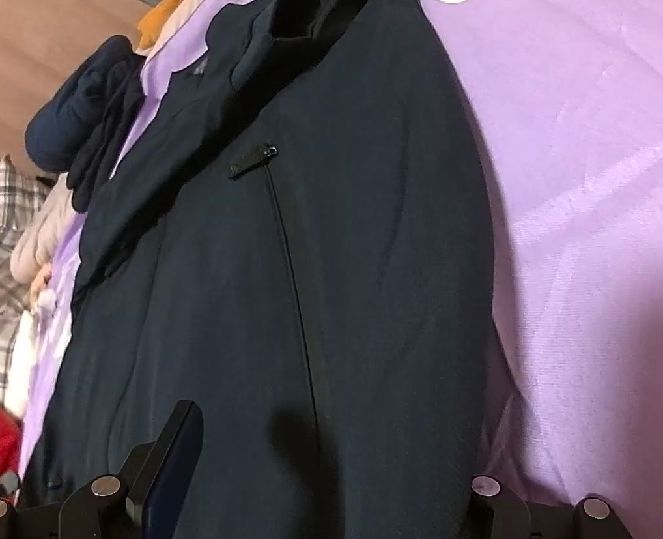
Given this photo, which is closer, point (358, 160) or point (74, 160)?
point (358, 160)

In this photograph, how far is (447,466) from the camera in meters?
0.08

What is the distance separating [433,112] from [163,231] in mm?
251

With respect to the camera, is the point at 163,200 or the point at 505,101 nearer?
the point at 505,101

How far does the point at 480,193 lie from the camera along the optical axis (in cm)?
10.6

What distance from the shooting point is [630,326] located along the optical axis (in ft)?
0.25

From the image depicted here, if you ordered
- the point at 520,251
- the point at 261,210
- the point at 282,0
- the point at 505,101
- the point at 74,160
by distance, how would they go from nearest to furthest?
1. the point at 520,251
2. the point at 505,101
3. the point at 261,210
4. the point at 282,0
5. the point at 74,160

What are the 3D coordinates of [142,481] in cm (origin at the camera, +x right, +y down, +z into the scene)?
(-4.0, 4.5, 7.1)

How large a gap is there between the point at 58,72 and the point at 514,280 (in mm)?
1699

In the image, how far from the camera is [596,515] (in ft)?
0.19

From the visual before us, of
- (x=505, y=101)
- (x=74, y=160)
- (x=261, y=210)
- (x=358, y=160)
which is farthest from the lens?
(x=74, y=160)

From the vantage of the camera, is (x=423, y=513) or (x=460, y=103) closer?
(x=423, y=513)

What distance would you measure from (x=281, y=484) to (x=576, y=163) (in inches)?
5.29

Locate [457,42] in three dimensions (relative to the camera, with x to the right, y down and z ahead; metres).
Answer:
(0.059, -0.103, 0.156)

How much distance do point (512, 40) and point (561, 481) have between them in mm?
154

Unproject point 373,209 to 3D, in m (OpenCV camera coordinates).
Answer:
(0.014, -0.020, 0.137)

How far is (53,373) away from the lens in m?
0.52

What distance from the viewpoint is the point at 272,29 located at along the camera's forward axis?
21.8 cm

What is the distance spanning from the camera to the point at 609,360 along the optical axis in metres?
0.08

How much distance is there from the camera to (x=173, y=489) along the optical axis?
7.9cm

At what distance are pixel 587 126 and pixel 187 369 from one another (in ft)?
0.62

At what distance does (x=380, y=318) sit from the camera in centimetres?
11.5

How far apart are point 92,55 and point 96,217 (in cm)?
41.8
